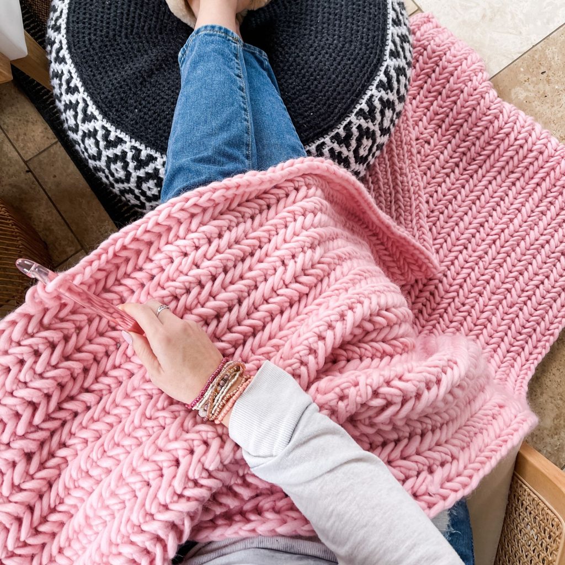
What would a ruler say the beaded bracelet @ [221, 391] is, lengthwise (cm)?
6.7 cm
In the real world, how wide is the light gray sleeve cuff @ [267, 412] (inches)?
3.4 in
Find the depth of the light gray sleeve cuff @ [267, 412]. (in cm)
69.1 cm
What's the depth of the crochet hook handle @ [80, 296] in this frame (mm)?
714 mm
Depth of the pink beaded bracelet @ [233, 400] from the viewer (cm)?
70.7 cm
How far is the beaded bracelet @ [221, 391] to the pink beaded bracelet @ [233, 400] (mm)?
15 mm
